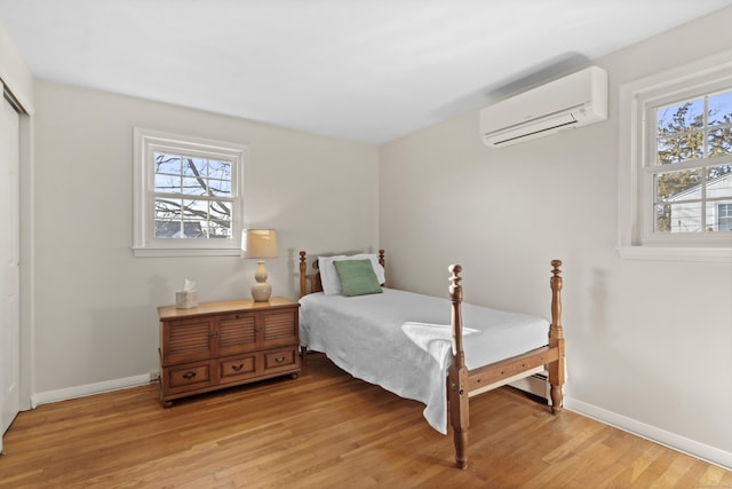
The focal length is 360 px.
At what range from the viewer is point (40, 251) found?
2758 millimetres

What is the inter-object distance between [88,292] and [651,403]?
4104 millimetres

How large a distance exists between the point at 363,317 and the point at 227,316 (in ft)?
3.64

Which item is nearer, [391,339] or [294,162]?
[391,339]

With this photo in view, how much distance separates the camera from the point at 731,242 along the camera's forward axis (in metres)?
2.00

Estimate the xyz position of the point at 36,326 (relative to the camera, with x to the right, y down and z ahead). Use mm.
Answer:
(-2481, 619, 2738)

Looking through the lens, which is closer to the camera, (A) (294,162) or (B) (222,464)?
(B) (222,464)

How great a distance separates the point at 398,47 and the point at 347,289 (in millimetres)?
2228

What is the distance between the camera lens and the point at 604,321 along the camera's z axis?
2480mm

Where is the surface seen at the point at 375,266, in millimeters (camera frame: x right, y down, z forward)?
(112, 251, 4211)

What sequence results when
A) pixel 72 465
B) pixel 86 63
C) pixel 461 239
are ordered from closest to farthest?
1. pixel 72 465
2. pixel 86 63
3. pixel 461 239

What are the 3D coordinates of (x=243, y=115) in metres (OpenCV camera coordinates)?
(-1.20, -1.26, 3.54)

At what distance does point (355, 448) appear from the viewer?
217cm

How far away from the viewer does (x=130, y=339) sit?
310 centimetres

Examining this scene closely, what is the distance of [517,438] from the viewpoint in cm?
226

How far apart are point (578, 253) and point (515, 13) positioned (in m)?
1.63

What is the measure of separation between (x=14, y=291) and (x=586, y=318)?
13.2 feet

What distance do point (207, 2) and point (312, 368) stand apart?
2.98m

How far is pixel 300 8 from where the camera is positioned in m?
1.96

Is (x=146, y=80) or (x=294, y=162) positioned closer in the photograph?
(x=146, y=80)

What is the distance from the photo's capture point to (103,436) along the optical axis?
229cm

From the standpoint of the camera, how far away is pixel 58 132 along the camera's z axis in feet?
9.29

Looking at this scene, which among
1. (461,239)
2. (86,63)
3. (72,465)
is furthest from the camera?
(461,239)
